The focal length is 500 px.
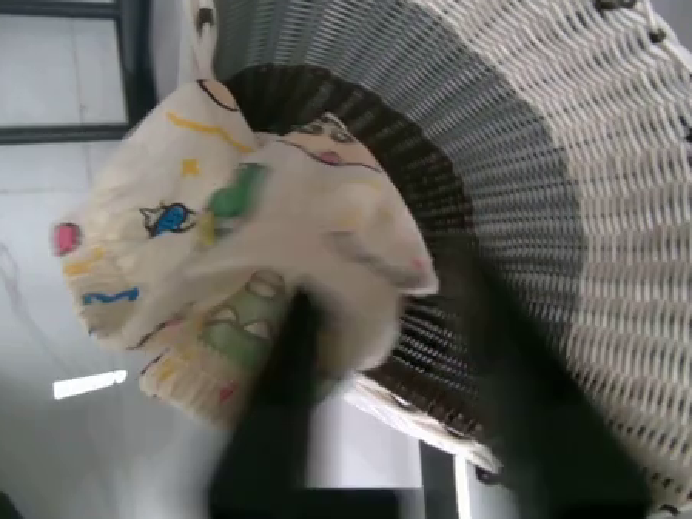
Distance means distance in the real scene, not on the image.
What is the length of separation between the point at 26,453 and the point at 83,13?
1.663 feet

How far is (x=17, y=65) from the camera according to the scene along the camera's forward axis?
21.57 inches

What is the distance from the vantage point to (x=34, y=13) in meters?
0.549

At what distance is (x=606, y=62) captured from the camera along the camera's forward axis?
0.353 metres

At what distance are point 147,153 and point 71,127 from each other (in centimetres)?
46.5

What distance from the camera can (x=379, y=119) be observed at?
1.845ft

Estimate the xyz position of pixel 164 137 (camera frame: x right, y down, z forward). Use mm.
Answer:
(-68, -46, 187)

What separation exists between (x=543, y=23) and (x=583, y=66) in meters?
0.047

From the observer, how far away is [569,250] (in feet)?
1.611

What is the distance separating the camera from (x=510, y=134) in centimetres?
49.0

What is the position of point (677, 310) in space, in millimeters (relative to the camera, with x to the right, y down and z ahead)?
(266, 41, 391)

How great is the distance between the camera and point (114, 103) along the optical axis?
58.7cm

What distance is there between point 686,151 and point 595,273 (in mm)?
136

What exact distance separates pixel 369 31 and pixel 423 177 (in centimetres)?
20.4

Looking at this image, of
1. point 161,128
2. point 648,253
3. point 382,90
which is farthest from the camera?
point 382,90

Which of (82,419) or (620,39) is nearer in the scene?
(620,39)

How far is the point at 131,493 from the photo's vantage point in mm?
606

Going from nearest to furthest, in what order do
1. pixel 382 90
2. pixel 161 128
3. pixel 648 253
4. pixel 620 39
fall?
pixel 161 128
pixel 620 39
pixel 648 253
pixel 382 90

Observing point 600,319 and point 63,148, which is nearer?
point 600,319

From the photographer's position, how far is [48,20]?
55.6cm

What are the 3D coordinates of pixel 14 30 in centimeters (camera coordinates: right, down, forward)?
(-36.4, -25.2, 54.5)

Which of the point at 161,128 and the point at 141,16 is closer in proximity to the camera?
the point at 161,128

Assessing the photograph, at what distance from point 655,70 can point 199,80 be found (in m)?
0.311
